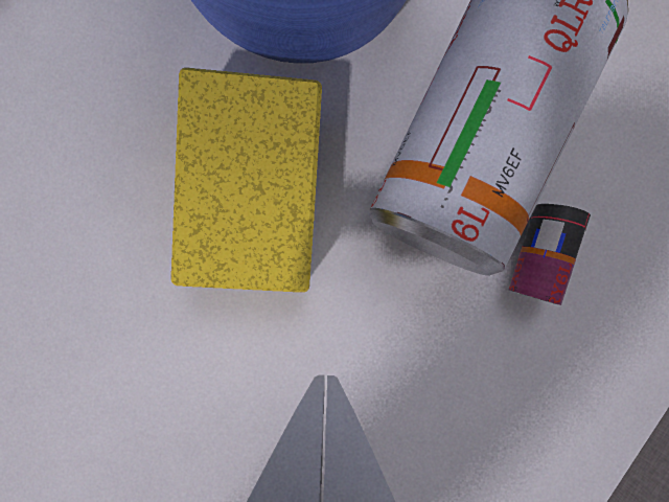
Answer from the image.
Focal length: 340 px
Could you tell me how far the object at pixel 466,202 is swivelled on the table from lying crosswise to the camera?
64°
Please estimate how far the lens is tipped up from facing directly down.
5°
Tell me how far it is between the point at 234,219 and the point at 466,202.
3.8 inches
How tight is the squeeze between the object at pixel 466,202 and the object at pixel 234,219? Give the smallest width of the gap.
1.0 inches
